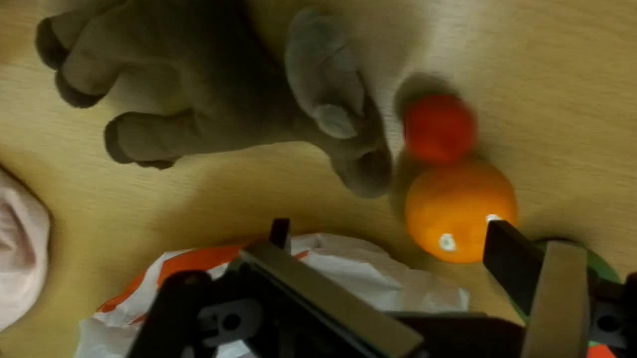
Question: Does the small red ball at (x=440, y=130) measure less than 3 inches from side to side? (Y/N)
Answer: Y

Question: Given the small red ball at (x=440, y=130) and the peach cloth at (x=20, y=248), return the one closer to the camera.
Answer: the small red ball

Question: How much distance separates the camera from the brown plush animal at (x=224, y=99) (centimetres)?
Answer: around 20.2 centimetres

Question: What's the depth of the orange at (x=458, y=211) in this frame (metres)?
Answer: around 0.235 metres

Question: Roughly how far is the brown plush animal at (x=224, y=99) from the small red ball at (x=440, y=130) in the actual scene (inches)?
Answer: around 5.0 inches

